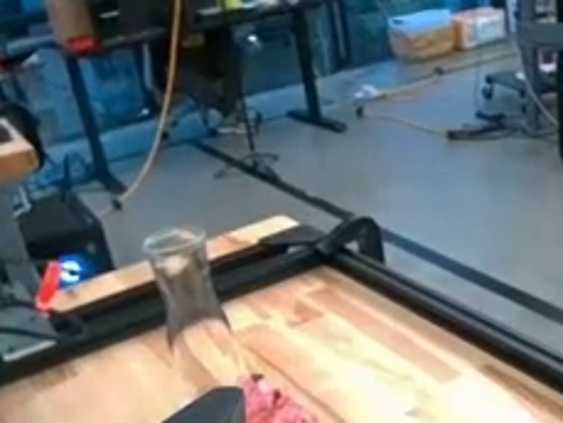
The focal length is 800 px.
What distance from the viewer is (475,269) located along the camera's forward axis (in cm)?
270.7

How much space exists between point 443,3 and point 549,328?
133.28 inches

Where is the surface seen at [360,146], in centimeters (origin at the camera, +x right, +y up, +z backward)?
(43.2, 34.4, -431.6)

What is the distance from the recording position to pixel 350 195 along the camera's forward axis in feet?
11.867

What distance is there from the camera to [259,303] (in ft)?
2.529

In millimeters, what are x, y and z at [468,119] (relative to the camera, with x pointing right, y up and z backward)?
(1023, 500, -4332)

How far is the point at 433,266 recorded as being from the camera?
9.062ft

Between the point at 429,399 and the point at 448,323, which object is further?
the point at 448,323

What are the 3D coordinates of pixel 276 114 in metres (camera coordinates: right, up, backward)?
(-0.013, 0.586, -5.013)

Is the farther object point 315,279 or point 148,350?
point 315,279

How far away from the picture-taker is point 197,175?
4277mm

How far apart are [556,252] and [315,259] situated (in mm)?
2114

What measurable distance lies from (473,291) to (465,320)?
1965mm

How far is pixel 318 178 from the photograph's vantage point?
3.911m

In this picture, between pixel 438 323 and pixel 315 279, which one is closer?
pixel 438 323

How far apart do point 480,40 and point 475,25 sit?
10.2 centimetres

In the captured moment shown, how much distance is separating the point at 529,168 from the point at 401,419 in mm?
3241

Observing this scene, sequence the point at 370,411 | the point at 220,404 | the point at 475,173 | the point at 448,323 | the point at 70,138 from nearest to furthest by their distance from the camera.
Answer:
the point at 220,404
the point at 370,411
the point at 448,323
the point at 475,173
the point at 70,138

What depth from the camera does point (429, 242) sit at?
2.991 meters

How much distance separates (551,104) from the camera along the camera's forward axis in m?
3.925

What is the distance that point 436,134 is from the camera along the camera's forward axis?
14.061 ft

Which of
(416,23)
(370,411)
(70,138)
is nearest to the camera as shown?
(370,411)

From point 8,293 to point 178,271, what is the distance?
272mm
